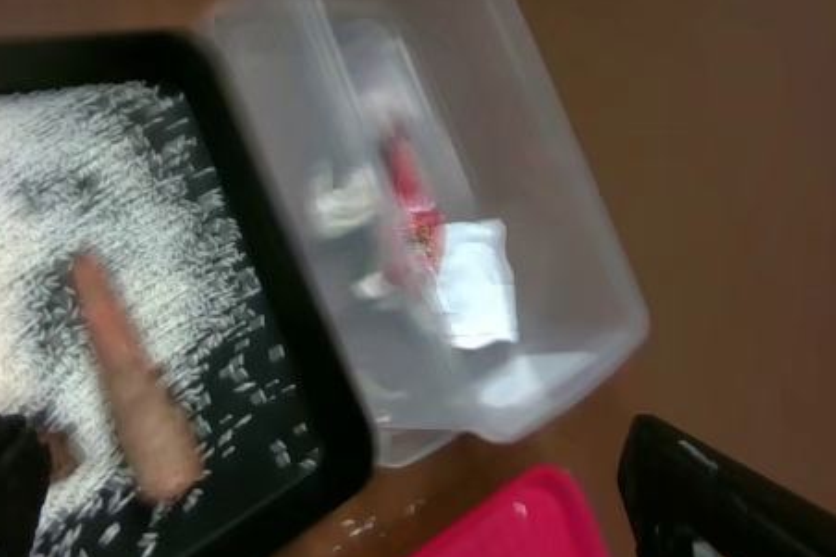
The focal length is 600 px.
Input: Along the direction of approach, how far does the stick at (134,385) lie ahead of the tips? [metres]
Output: 0.144 m
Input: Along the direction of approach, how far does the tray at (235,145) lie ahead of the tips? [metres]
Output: 0.269 m
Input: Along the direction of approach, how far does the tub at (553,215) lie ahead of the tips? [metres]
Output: 0.316 m
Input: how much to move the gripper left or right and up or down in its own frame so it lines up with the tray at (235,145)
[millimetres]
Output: Left: 57 mm, down: 36 mm
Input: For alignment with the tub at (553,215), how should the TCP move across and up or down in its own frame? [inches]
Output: Right: 6.1 in, down: 4.0 in
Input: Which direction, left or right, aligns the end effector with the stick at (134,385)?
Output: Left
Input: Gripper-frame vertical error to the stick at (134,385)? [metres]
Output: Down: 0.110 m
